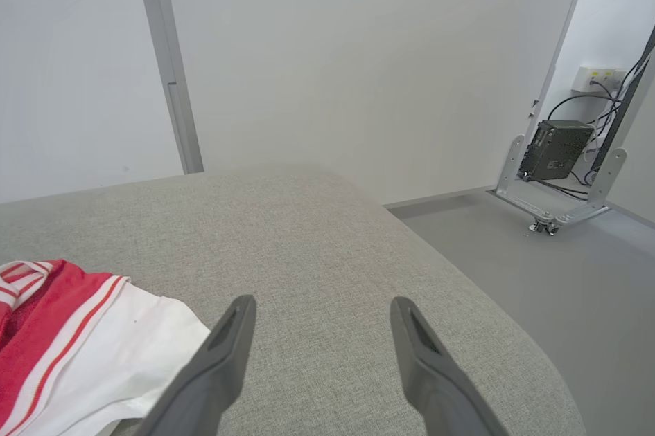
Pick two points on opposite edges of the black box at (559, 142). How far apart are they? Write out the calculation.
Actual size ≈ 21.9 cm
Opposite edges: (541, 181), (570, 120)
Size in pixels = √((570 − 541)² + (181 − 120)²) = 68 px
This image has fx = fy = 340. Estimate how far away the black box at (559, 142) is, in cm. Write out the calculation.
Distance from the camera = focal length × actual size / size in pixels = 340 × 21.9 / 68 = 109.5 cm
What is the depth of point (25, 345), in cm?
20.4
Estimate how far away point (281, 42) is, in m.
0.61
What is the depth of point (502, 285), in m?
0.89
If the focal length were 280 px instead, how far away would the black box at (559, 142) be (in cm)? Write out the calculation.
Distance from the camera = focal length × actual size / size in pixels = 280 × 21.9 / 68 = 90.2 cm
